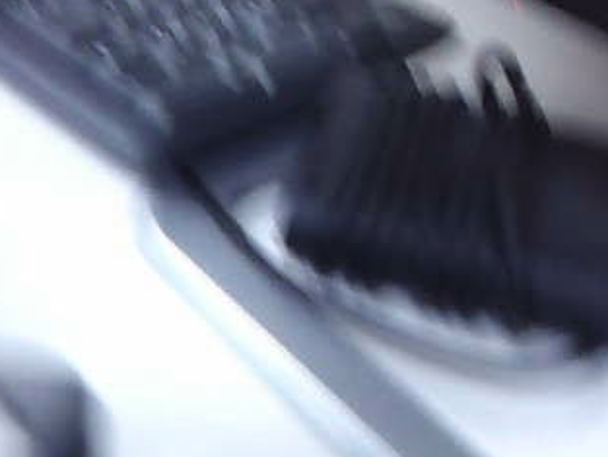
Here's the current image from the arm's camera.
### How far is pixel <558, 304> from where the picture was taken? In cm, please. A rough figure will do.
21 centimetres.

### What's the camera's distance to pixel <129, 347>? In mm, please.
203 millimetres.

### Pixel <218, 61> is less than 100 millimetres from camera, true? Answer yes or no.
No.

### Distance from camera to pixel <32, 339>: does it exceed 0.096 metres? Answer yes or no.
Yes.

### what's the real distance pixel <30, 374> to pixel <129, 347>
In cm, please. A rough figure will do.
2 centimetres.

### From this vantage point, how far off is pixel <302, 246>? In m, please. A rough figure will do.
0.22 metres.

